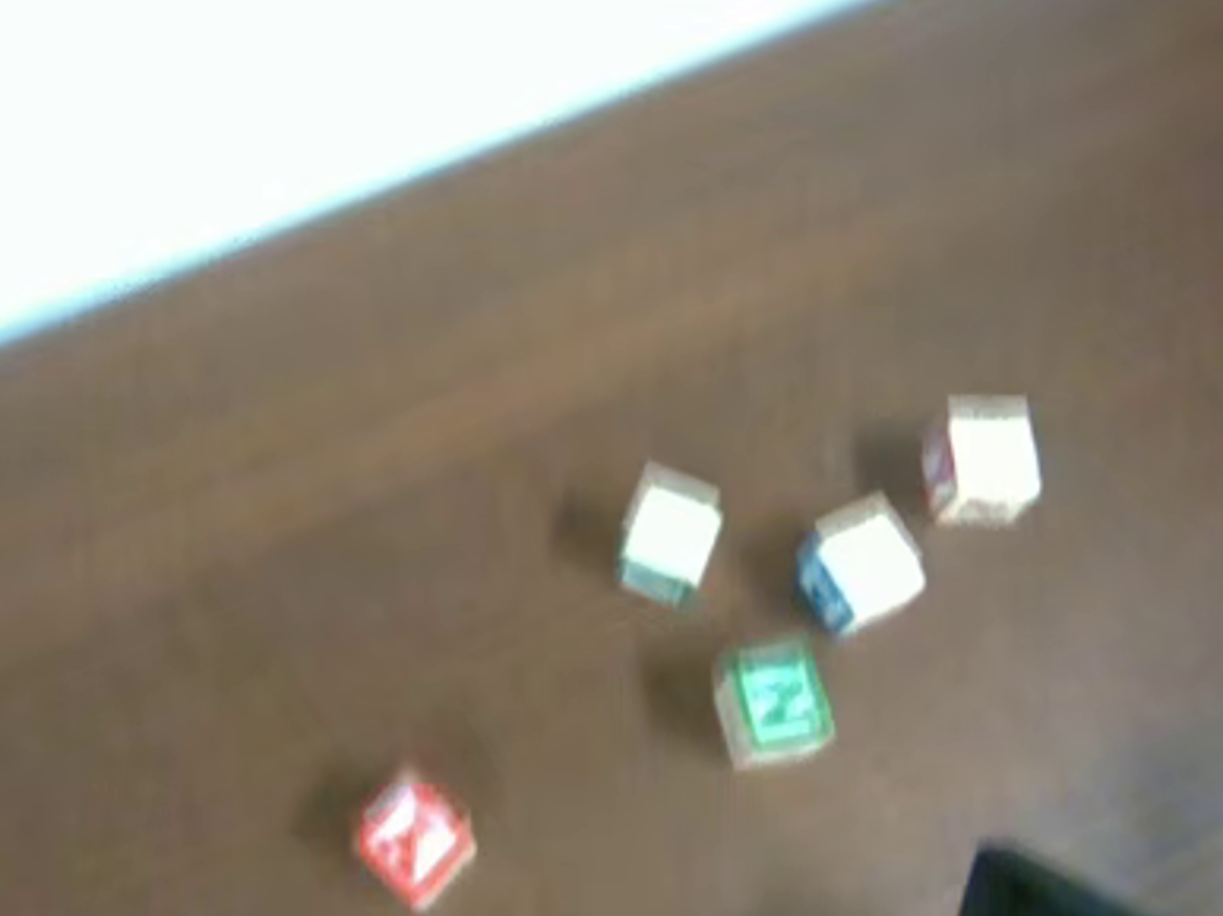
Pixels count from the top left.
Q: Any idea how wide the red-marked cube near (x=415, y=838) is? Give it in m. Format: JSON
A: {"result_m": 0.037}
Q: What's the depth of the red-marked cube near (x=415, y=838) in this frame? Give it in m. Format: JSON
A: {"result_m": 0.343}
